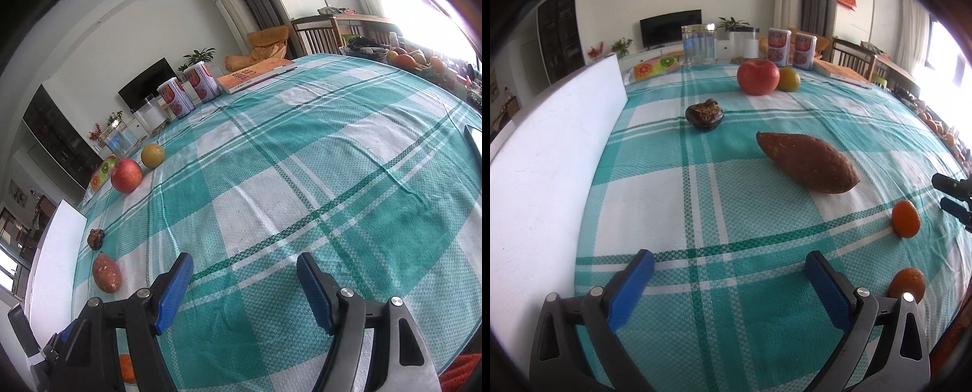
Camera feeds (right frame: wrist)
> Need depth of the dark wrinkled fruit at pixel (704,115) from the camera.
About 18.1 cm.
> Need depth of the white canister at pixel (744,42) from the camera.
About 36.2 cm.
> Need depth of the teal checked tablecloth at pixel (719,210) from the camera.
About 13.3 cm.
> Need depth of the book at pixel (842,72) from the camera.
About 39.9 cm.
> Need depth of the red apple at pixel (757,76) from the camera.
About 22.8 cm.
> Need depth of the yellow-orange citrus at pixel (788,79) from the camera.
About 26.0 cm.
